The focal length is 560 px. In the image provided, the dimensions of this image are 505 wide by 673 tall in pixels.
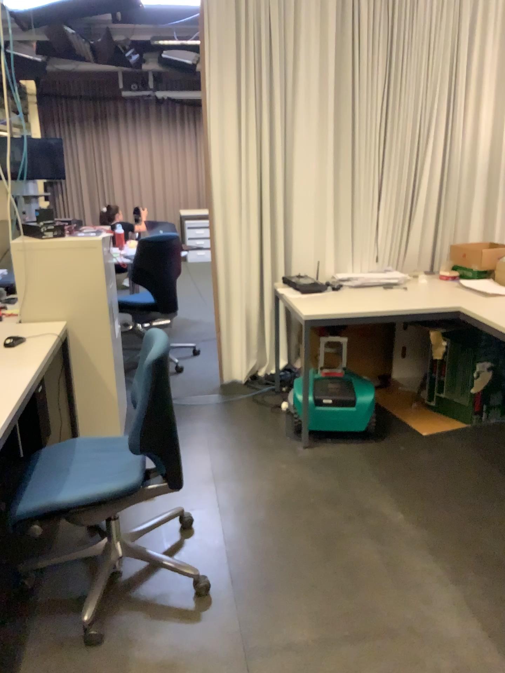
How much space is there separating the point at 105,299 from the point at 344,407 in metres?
1.35

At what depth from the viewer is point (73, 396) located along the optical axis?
9.46 ft

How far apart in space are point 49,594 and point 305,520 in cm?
102

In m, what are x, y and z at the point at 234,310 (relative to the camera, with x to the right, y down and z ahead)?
(-0.13, -0.16, 3.72)

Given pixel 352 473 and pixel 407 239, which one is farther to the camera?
pixel 407 239

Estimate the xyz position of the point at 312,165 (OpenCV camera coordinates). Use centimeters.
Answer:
(37, -106, 353)

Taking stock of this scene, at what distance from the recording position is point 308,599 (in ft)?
6.40

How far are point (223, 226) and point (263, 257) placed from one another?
0.35m

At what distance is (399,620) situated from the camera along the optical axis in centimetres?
186

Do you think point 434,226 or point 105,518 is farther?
point 434,226

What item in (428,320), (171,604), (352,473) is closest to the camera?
(171,604)

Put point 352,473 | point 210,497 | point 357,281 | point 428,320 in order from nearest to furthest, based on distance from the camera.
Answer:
point 210,497
point 352,473
point 428,320
point 357,281

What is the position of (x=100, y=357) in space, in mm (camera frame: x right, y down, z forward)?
(-776, 116, 2844)

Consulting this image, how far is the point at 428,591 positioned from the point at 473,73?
3.05 metres

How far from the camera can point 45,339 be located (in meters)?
2.43

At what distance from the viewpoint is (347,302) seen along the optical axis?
303 cm

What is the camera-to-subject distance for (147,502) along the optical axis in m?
2.44

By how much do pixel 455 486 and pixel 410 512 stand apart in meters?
0.32

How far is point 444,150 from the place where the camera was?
3607mm

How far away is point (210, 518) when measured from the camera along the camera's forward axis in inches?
95.0

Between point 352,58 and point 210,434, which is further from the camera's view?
point 352,58

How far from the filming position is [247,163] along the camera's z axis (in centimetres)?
350

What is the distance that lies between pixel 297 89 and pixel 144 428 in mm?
2425
